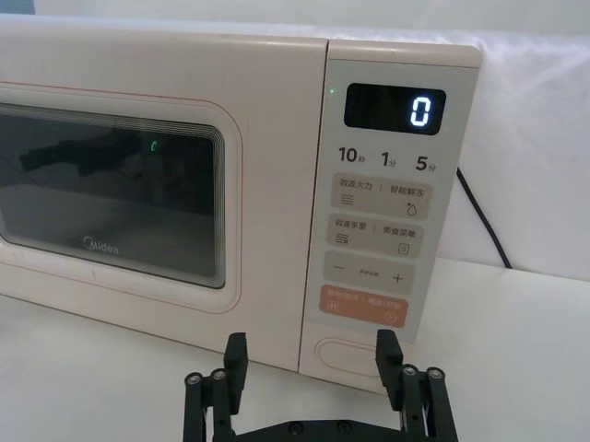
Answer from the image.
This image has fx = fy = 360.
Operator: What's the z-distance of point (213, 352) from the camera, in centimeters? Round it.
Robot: ~32 cm
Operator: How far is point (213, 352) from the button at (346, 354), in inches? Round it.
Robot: ~5 in
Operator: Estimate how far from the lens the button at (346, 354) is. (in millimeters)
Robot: ~267 mm
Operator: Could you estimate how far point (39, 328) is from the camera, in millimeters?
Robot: ~338 mm
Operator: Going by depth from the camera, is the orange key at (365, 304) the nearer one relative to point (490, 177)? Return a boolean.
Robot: true
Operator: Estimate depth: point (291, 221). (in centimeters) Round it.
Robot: ~24 cm
